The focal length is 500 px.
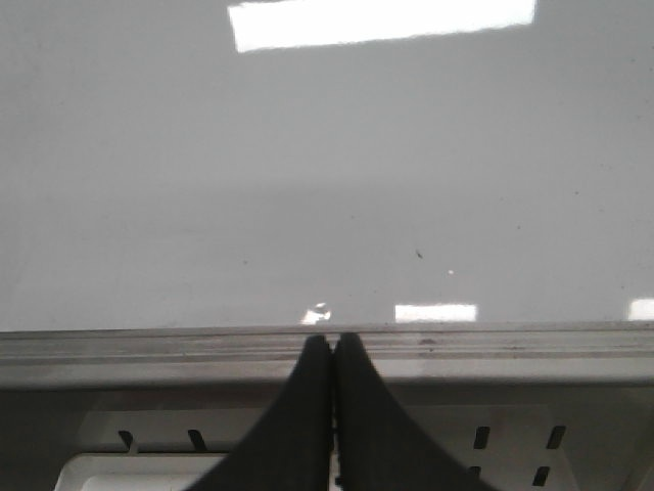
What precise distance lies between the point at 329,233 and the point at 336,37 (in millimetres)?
76

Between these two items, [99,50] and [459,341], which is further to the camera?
[99,50]

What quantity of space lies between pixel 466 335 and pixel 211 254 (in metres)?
0.096

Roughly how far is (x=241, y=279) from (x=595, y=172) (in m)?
0.132

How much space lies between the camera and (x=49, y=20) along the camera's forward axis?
20.2 centimetres

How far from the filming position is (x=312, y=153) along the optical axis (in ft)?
0.617

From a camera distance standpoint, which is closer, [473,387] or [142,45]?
[473,387]

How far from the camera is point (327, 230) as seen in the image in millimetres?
184

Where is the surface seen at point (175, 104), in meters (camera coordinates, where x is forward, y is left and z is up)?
(0.194, 0.060, 0.050)

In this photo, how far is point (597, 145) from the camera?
179mm

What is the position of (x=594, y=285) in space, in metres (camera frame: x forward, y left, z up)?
(0.172, -0.090, -0.017)

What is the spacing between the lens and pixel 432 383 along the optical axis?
0.167m

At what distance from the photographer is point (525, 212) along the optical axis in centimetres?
17.9

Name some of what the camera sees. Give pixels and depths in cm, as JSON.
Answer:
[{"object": "rail", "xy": [510, 347], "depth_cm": 16.7}]

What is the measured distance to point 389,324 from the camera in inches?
6.82

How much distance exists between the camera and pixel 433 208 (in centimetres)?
18.2

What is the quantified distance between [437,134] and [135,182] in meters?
0.116
